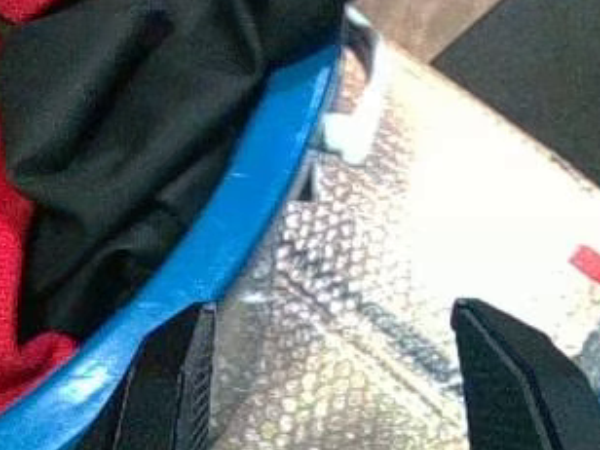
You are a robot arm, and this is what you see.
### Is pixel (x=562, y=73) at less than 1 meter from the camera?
Yes

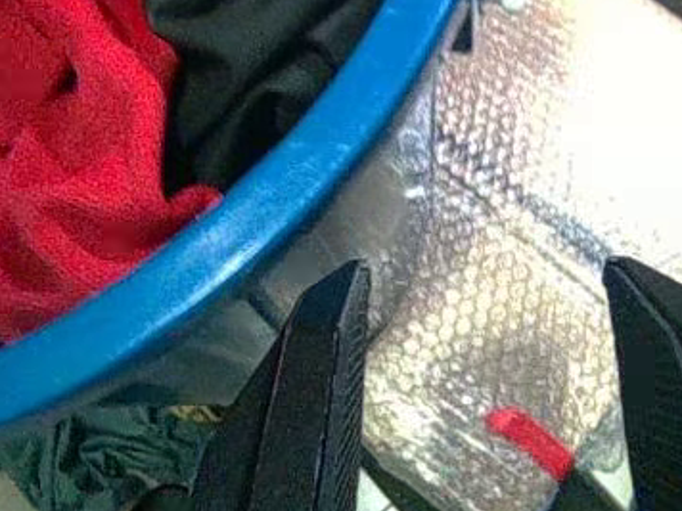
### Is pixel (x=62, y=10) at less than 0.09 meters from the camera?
No

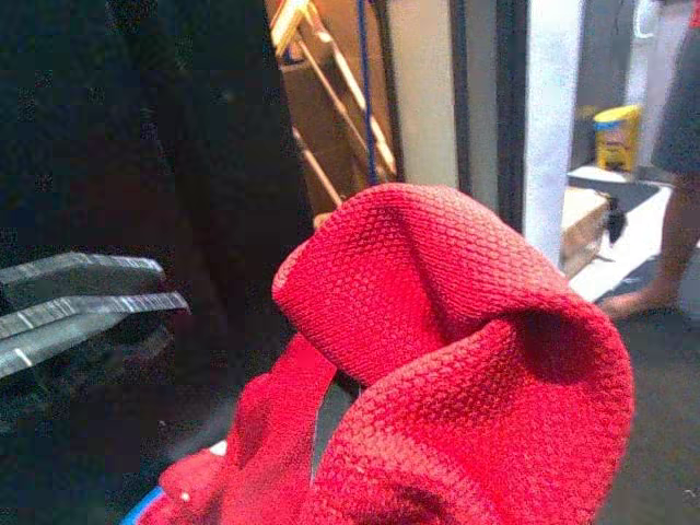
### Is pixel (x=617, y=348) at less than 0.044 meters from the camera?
No

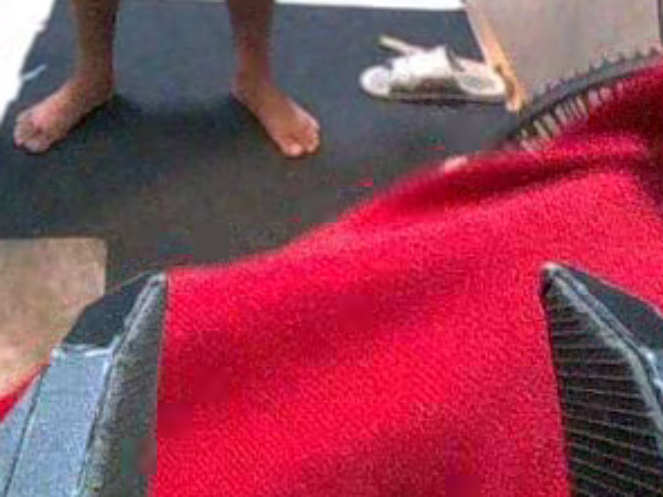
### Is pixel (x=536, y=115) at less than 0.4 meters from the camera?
No

